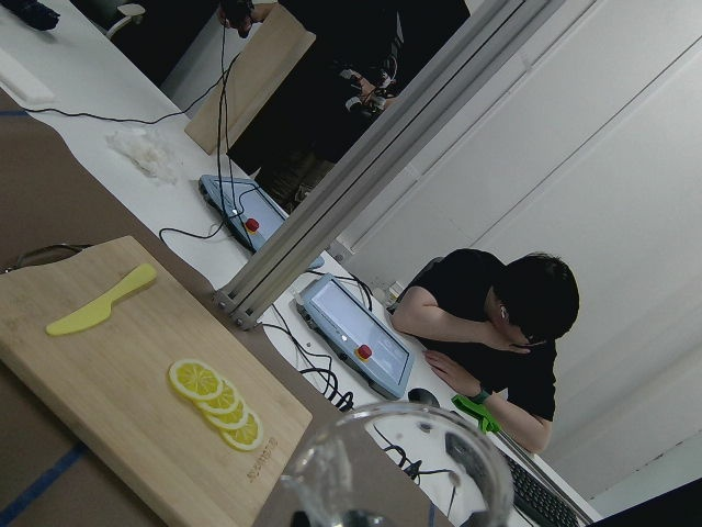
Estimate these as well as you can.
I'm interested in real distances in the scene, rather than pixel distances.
The spot at pixel (452, 307) and the spot at pixel (602, 419) are 55.5 inches apart.
The spot at pixel (297, 389) lies at a distance from the spot at pixel (363, 332) of about 18.2 inches.
Straight-line distance, the spot at pixel (396, 396) to the spot at pixel (467, 200): 64.1 inches.
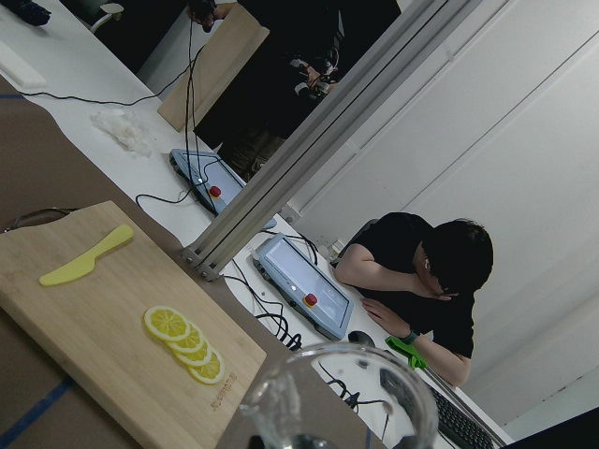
The spot at pixel (13, 341) and the spot at pixel (315, 130) are 16.6 inches apart.
The spot at pixel (364, 170) lies at a distance from the spot at pixel (567, 95) of about 43.4 inches.
Straight-line distance, the spot at pixel (356, 425) to the spot at pixel (562, 182): 85.6 inches.
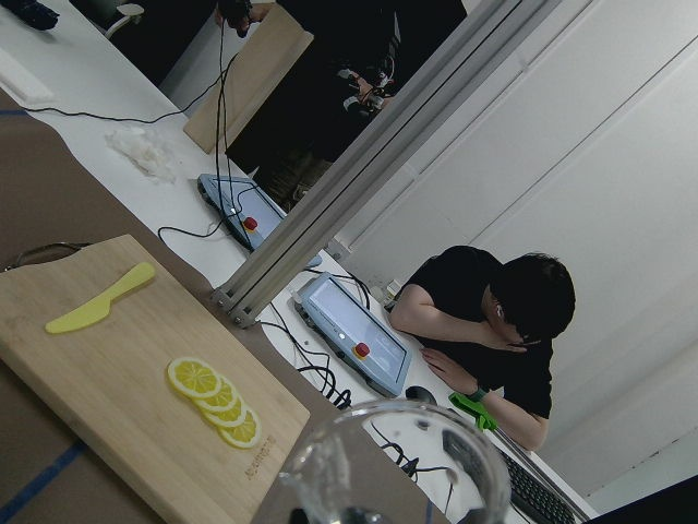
The spot at pixel (629, 159) and the spot at pixel (618, 408) are 44.3 inches apart.
The spot at pixel (303, 166) lies at a distance from the spot at pixel (386, 373) of about 32.8 inches.
Straight-line distance, the spot at pixel (640, 457) to the spot at pixel (454, 203): 52.9 inches.
